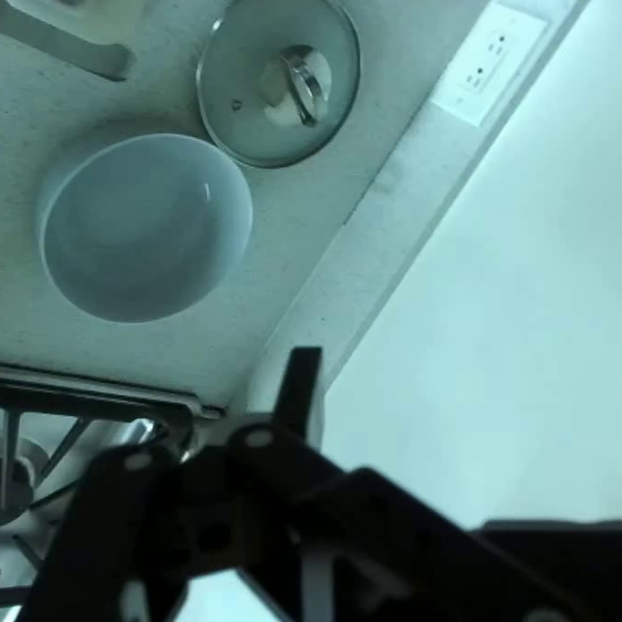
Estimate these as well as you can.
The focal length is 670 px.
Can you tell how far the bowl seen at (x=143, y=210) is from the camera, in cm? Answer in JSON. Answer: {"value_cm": 59.5}
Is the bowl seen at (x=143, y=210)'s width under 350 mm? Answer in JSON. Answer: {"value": true}
